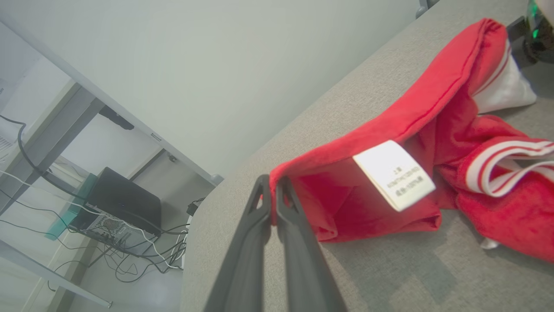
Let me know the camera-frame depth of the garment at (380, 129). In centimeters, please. about 11.2 cm
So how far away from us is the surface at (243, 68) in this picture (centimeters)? about 65.6 cm
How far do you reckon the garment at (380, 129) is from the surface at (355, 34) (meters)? about 0.718 m
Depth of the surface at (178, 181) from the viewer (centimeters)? about 166.8 cm
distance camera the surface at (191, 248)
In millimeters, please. about 409 mm
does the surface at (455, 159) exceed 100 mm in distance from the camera yes
